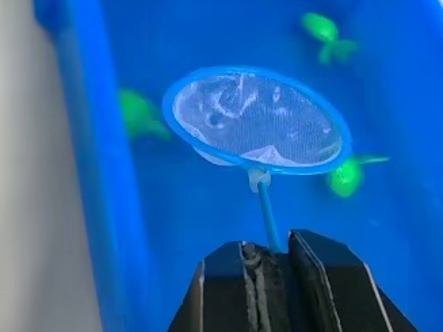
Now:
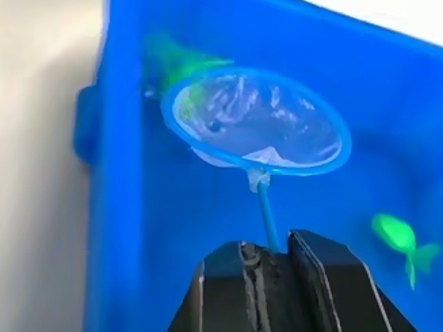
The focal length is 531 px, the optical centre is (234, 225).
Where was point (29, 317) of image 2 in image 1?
[68, 212]
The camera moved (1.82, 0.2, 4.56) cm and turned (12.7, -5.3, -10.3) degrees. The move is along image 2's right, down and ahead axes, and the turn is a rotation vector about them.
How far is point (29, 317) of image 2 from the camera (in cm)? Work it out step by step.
Match in image 1: (68, 212)
Lens distortion: small
With the camera's turn undone = (68, 212) rotated by (-12.7, 5.3, 10.3) degrees = (113, 304)
Disparity in x = 113 - 29 = 84 px
Pixels from centre = 113 - 234 = -121 px
Depth = (focal length * move right - pixels from centre * move ahead) / disparity = (531 * 1.82 - (-121) * 4.56) / 84 = (966.42 - (-551.76)) / 84 = 1518.18 / 84 = 18.1 cm
